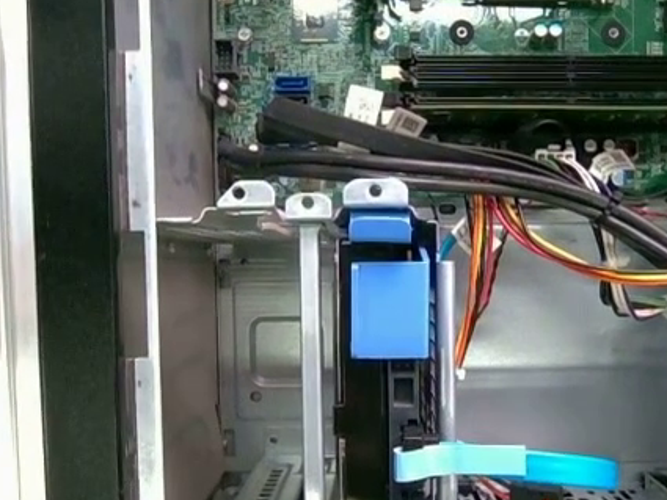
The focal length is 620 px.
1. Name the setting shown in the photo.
Inside an open computer case
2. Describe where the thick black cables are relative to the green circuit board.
The thick black cables run across the lower part of the green circuit board.
3. Give the depth of the point at (262, 215) relative to the camera. In cm, please.
18.1
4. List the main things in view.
A green circuit board, black cables, multicoloured wires, metal brackets, blue plastic parts and a light blue strap or cable are in view.
